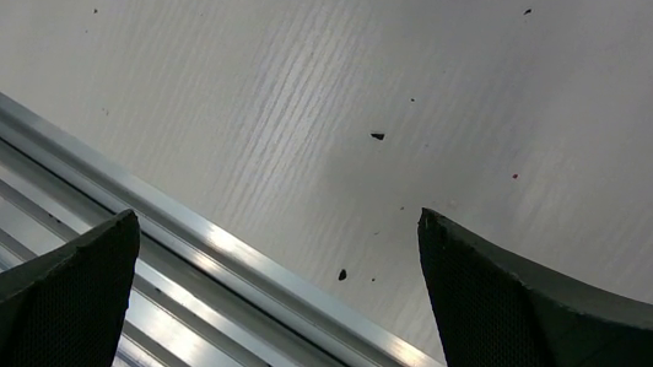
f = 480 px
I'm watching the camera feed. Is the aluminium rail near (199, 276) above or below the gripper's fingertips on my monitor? Below
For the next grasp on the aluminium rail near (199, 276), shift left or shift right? Left
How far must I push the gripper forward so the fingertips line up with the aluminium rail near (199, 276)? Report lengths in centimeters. 3.7 cm
